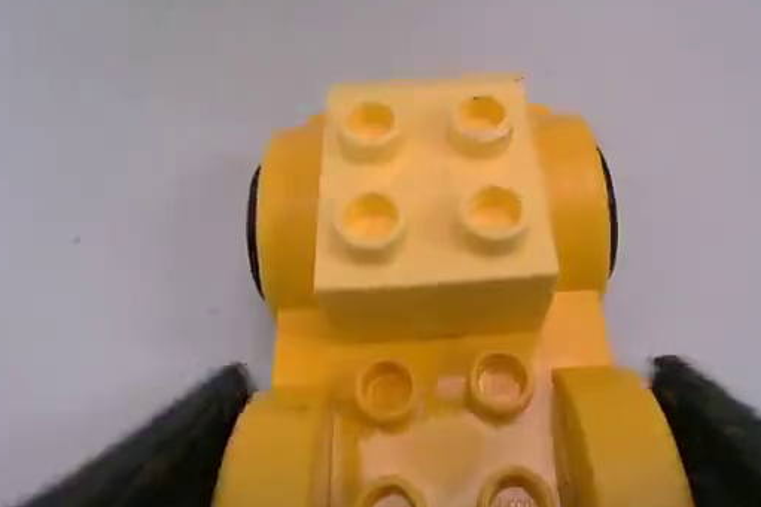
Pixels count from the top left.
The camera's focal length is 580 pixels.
Prompt: How far am I from the yellow car seen at [447, 451], measured at the fingertips? Use a full sentence.
Response: From the end effector fingertips to the yellow car seen at [447, 451] it is 1.6 cm.

